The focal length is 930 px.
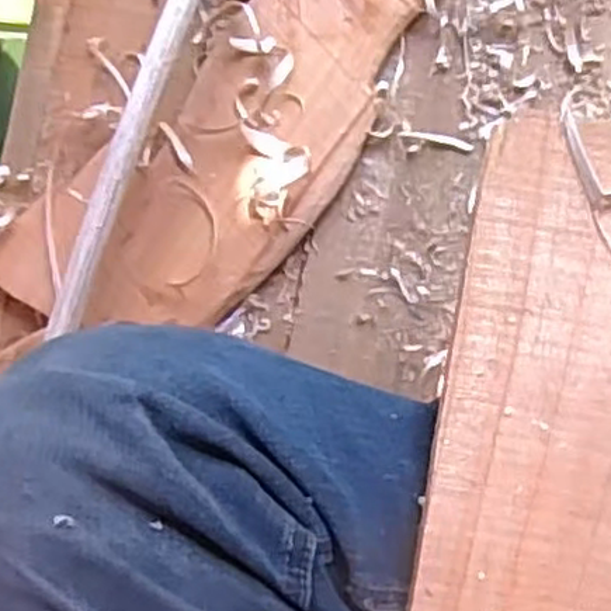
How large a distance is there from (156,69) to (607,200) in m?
0.257

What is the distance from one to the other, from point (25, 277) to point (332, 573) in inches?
12.24

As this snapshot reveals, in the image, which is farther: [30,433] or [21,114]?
[21,114]

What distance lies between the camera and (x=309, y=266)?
54.1 centimetres

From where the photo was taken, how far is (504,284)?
0.343 m

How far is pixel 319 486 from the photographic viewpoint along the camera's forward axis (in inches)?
12.57

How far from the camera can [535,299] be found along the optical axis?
0.340 meters

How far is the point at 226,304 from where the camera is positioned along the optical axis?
0.537 metres

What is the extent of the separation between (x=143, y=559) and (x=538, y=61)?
1.190 feet

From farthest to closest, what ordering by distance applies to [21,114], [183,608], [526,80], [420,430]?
[21,114] > [526,80] > [420,430] > [183,608]

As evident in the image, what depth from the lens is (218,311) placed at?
1.761 ft

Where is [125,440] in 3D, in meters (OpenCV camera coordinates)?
(-0.058, 0.044, 0.309)

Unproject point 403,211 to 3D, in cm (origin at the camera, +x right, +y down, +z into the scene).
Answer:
(5.7, -5.4, 53.3)

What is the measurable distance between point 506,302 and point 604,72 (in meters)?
0.237

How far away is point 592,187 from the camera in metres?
0.349

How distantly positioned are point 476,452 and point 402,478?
0.031 meters

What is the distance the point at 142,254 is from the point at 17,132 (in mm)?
110

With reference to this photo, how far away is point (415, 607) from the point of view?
0.310 m

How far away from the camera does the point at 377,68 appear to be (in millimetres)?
529

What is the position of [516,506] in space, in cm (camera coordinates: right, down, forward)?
(7.4, 7.0, 31.7)

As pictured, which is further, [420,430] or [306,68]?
[306,68]

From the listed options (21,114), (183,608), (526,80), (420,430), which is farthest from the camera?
(21,114)

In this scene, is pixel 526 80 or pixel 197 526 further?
pixel 526 80
